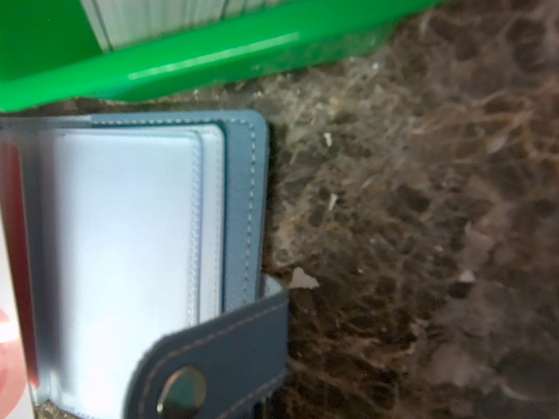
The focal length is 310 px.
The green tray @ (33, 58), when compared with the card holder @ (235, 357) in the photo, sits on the left.
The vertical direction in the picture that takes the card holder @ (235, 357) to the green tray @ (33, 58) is up.
